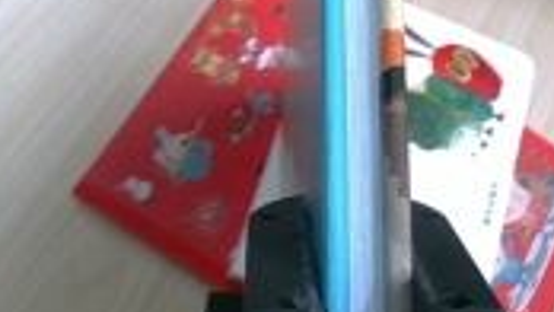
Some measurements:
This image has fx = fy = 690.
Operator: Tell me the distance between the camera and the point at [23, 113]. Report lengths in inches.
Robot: 13.9in
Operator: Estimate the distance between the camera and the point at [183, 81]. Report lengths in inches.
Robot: 14.3in
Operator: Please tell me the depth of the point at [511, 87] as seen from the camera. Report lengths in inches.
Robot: 15.4in
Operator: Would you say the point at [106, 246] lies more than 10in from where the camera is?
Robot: Yep
